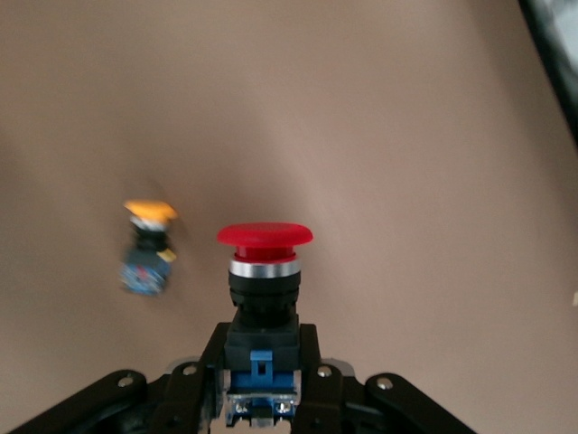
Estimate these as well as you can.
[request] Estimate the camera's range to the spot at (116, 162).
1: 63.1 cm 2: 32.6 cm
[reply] 2
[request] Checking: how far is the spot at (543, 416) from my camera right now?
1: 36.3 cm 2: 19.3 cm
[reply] 1
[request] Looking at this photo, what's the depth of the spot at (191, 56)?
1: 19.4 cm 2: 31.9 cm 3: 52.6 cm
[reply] 2
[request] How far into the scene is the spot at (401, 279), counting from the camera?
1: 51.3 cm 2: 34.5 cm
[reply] 2
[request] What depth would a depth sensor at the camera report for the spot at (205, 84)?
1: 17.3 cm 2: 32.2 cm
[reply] 2
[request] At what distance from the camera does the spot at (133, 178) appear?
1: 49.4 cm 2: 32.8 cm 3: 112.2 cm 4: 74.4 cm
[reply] 2
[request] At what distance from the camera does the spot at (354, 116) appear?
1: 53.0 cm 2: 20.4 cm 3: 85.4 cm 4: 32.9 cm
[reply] 4
